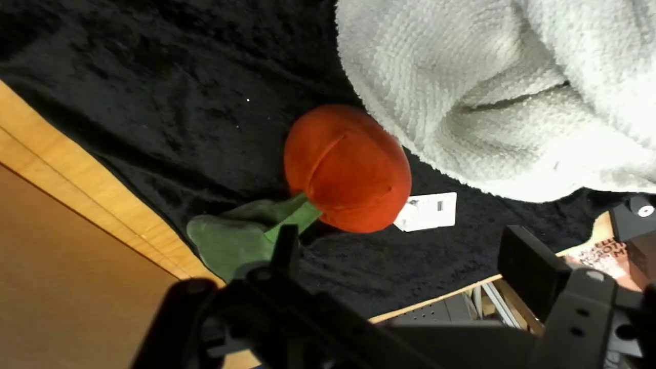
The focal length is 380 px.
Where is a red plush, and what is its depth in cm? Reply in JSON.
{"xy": [347, 167], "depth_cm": 20.6}
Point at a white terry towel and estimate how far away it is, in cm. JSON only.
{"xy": [506, 83], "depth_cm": 19.5}
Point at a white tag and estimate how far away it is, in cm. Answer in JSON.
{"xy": [427, 213], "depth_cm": 29.9}
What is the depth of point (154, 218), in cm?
30.4
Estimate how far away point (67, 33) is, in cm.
22.1
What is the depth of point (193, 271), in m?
0.340
